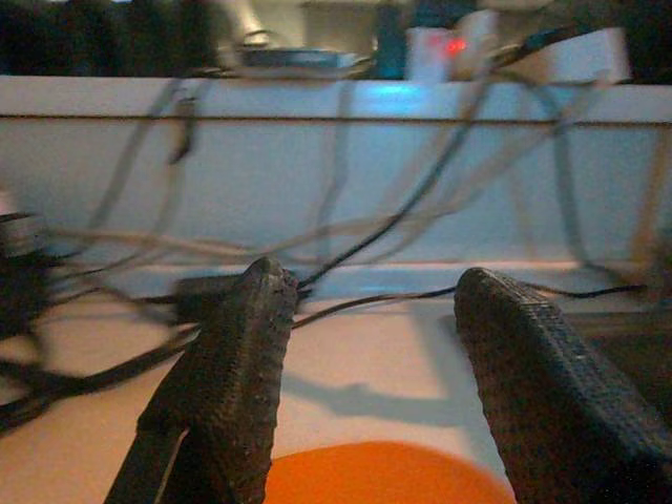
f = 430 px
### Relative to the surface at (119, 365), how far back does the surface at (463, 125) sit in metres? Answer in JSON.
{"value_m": 0.110}

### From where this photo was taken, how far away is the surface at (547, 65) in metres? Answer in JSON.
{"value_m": 0.422}

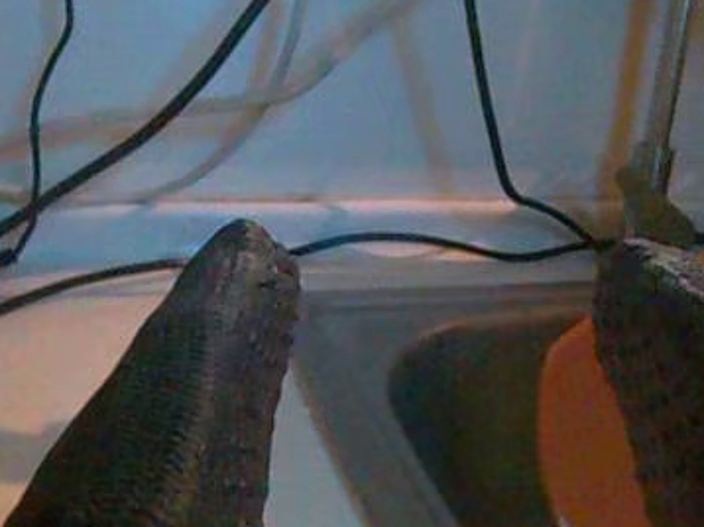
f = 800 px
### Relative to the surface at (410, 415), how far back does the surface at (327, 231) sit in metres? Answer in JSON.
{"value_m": 0.133}

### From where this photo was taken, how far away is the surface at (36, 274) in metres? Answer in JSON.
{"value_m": 0.448}

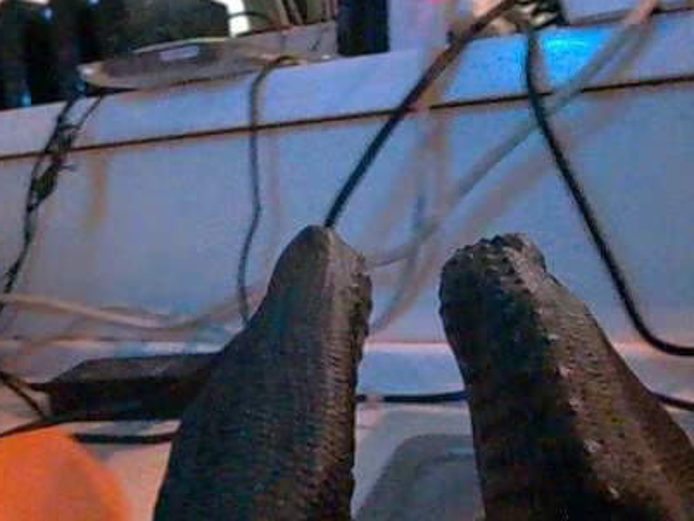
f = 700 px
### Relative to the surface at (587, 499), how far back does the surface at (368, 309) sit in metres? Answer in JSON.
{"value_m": 0.033}

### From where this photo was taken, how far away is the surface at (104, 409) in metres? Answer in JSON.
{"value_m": 0.503}

